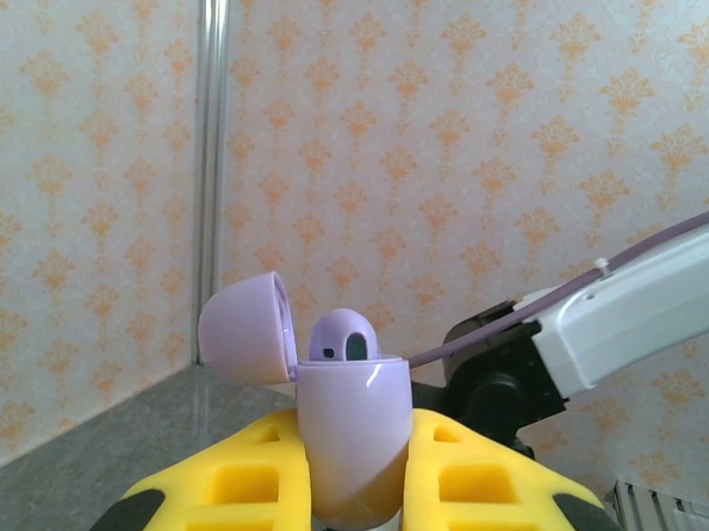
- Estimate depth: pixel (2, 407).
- ~58.2 cm
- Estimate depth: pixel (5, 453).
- ~58.6 cm
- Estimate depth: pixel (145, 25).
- ~66.6 cm
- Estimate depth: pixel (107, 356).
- ~71.7 cm
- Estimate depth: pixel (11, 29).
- ~51.2 cm
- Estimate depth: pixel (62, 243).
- ~61.4 cm
